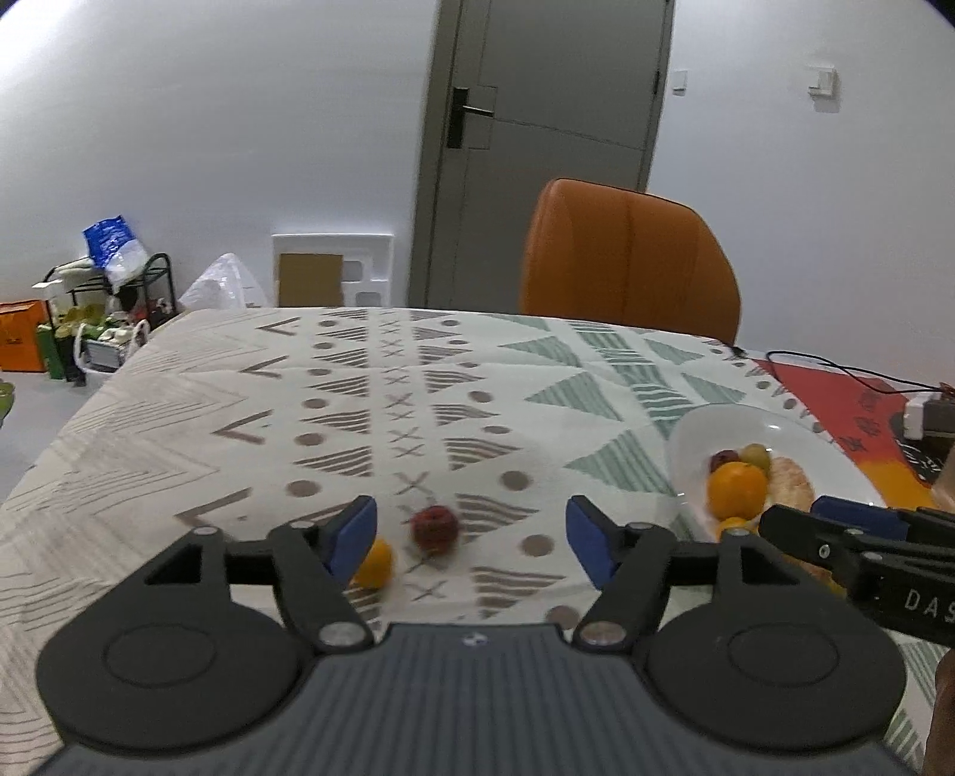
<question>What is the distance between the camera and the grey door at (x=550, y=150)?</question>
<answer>147.3 centimetres</answer>
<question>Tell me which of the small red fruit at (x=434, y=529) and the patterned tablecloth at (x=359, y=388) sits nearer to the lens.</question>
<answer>the small red fruit</answer>
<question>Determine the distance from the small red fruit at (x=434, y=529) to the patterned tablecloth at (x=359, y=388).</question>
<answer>16.3 centimetres</answer>
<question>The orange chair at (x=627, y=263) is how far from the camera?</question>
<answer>77.4 centimetres</answer>
